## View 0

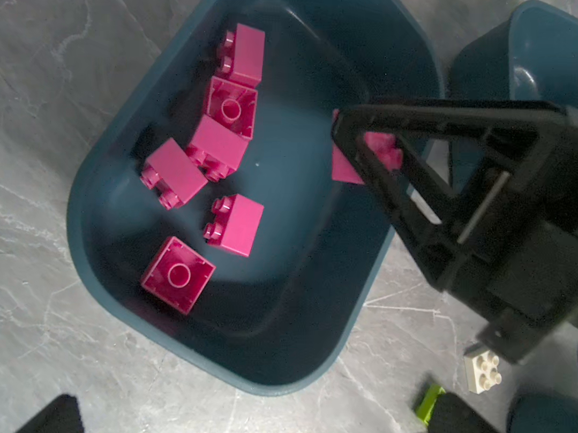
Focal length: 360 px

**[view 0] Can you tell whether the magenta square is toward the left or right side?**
Left

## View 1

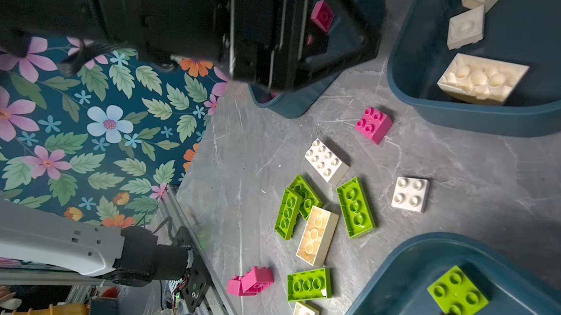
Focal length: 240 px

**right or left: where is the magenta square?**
Right

